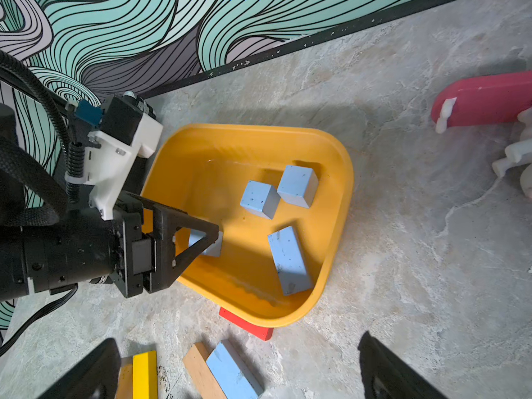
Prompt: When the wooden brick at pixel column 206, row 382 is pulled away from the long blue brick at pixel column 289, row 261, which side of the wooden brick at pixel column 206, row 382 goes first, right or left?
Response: left

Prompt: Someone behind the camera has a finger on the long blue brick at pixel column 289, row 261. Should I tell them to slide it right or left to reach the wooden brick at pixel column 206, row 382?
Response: left

